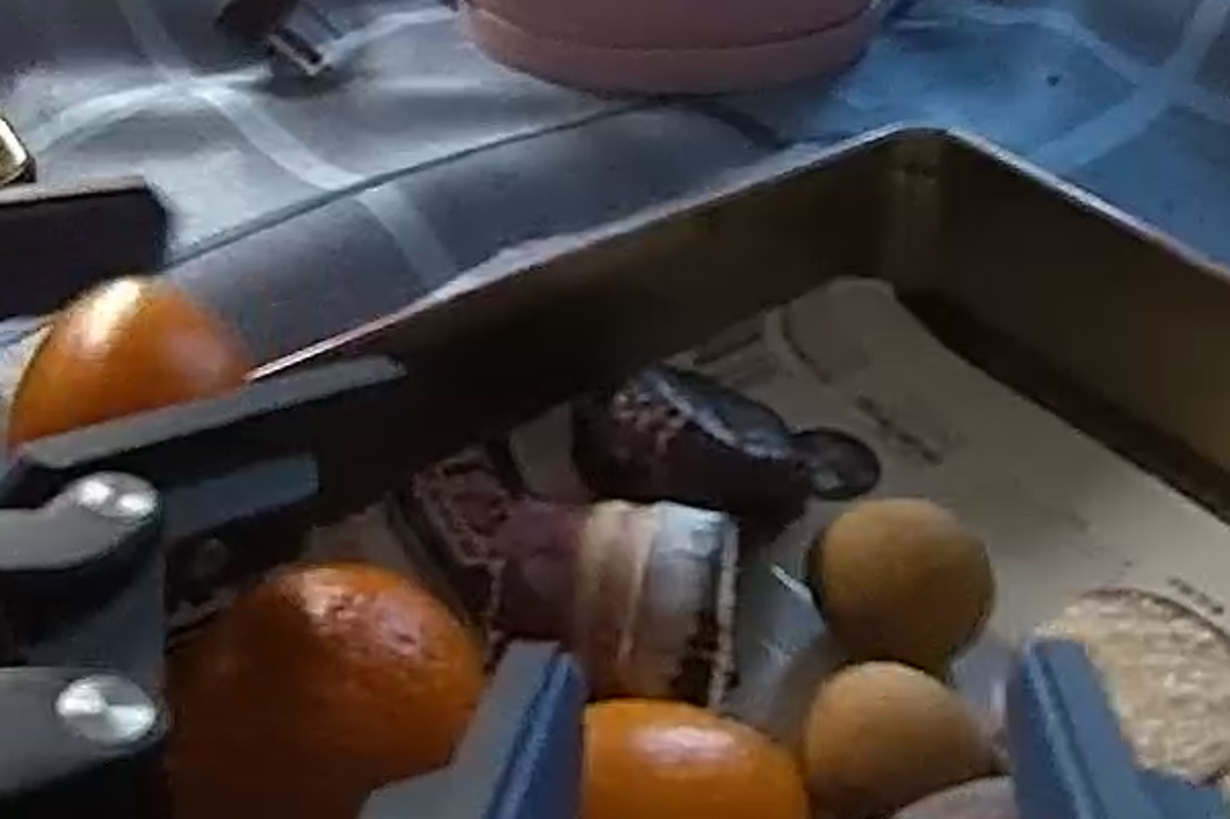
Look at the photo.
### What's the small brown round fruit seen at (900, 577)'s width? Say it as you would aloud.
twenty-eight millimetres

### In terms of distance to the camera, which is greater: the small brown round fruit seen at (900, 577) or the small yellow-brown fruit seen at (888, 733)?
the small brown round fruit

